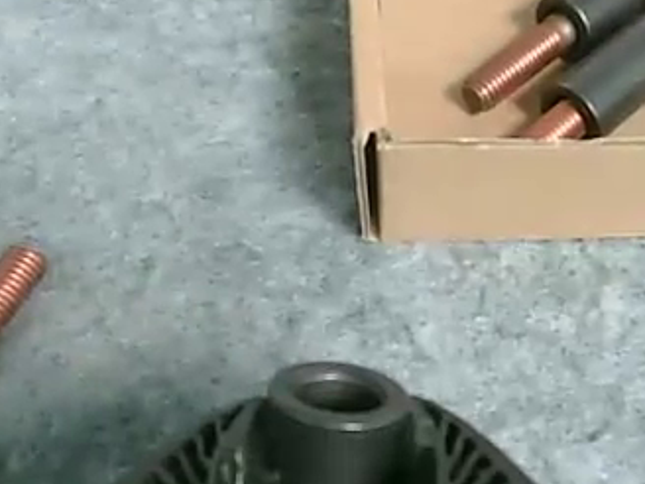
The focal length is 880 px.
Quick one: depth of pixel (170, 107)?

22.0 centimetres.

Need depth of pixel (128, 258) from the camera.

19.7 centimetres.

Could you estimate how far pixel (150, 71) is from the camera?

22.6 centimetres.

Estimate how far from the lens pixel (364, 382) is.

12.5 centimetres.

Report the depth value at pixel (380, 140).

16.4 centimetres.

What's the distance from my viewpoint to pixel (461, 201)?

18.3 centimetres.

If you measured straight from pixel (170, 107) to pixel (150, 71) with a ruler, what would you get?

1.3 centimetres.

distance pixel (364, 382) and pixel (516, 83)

10.9 centimetres.

